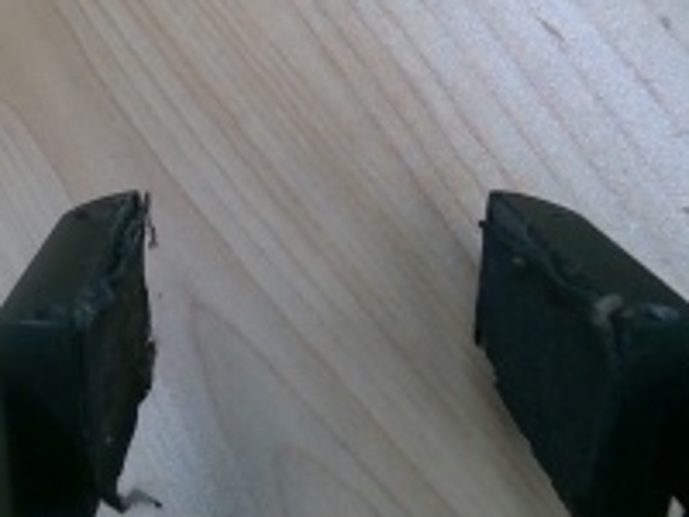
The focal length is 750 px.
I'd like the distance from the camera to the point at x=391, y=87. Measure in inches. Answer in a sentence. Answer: Along the camera's viewing axis, the point at x=391, y=87 is 5.4 inches out.
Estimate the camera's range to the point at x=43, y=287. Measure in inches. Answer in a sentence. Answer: The point at x=43, y=287 appears at a camera distance of 3.0 inches.
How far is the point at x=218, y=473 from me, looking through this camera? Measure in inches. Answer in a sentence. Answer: Judging by eye, the point at x=218, y=473 is 5.4 inches from the camera.
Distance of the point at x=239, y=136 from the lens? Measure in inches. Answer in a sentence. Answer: The distance from the camera to the point at x=239, y=136 is 5.6 inches.
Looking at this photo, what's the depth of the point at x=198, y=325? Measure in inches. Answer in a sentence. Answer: Looking through the camera, the point at x=198, y=325 is about 5.5 inches away.
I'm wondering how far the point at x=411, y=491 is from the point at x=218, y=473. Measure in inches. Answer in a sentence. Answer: The Euclidean distance from the point at x=218, y=473 to the point at x=411, y=491 measures 1.4 inches.
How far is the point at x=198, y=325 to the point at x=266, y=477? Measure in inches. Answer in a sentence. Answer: The segment joining the point at x=198, y=325 and the point at x=266, y=477 has a length of 1.2 inches.
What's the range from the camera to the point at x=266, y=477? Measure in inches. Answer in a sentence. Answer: The distance between the camera and the point at x=266, y=477 comes out to 5.3 inches.
